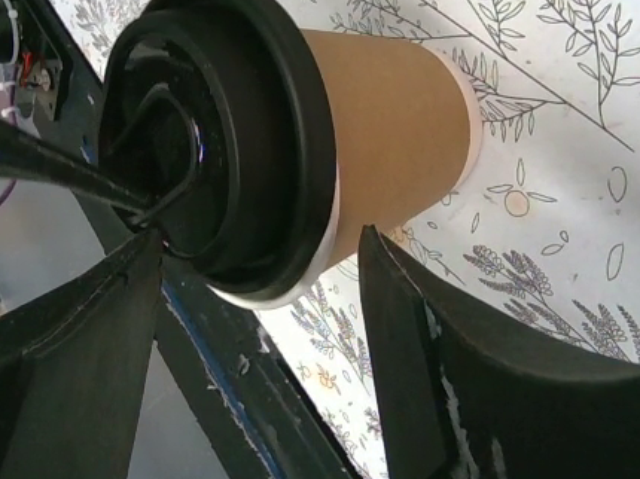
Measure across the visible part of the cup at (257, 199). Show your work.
Real size ≈ 7.6 cm
Edges: (222, 296), (320, 32)
Apparent size = √((320 - 222)² + (296 - 32)²) = 282 px
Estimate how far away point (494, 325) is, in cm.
8.7
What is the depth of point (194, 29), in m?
0.136
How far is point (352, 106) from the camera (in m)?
0.148
